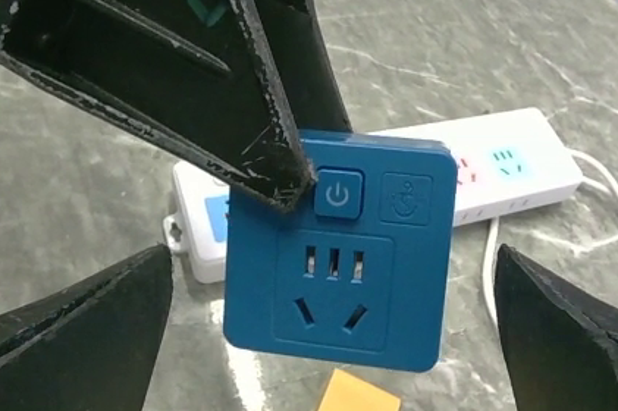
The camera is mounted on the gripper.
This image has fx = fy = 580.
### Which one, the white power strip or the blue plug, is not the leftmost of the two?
the white power strip

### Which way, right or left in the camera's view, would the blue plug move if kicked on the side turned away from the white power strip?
right

